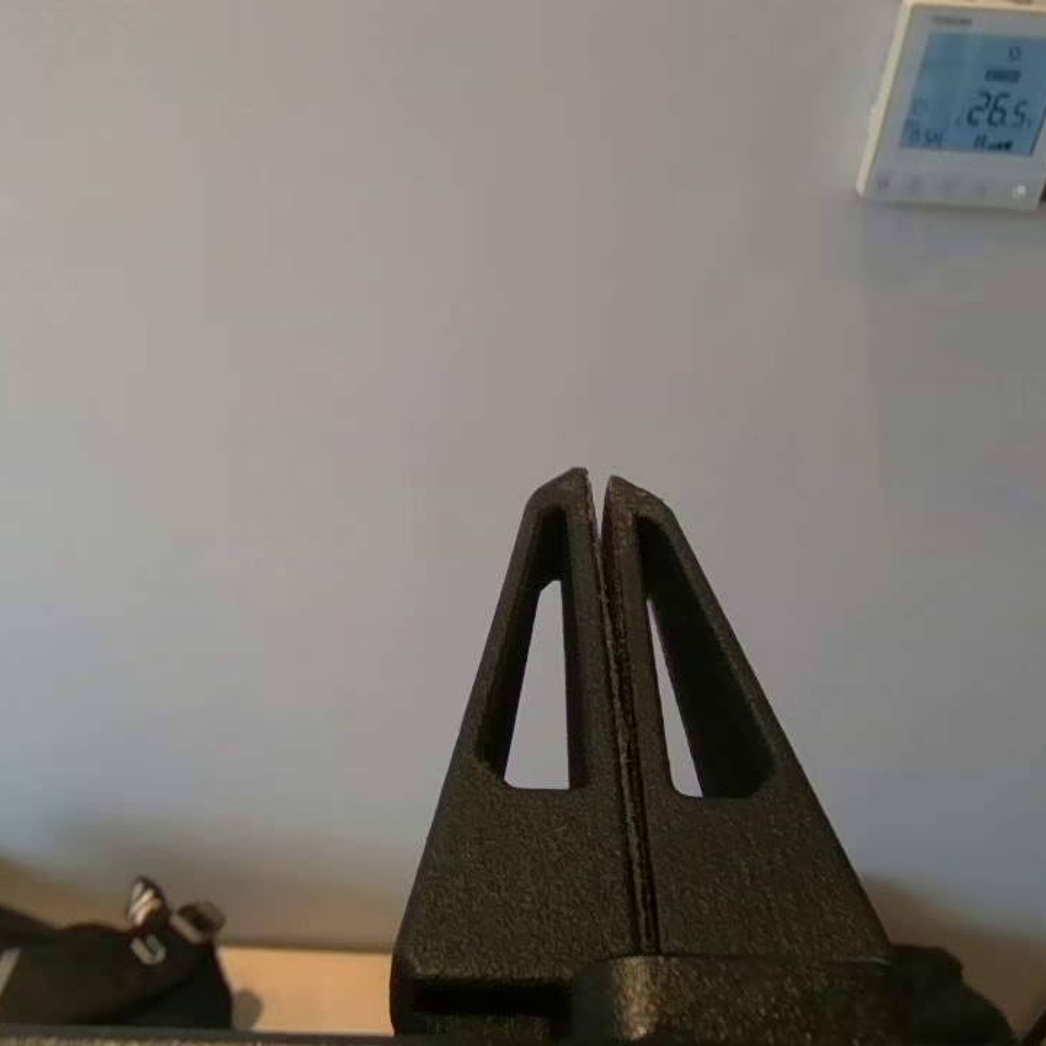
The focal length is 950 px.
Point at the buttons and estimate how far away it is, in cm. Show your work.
Pixel: (949, 186)
Opposite edges: (868, 183), (1039, 193)
Size in the image = sqrt((1039 - 868)^2 + (193 - 183)^2) = 171 px
Actual size: about 8.2 cm
Distance from the camera = focal length * actual size / size in the image = 950 * 8.2 / 171 = 45.6 cm
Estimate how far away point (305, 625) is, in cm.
62.4
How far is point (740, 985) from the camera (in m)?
0.064
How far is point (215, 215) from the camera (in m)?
0.468
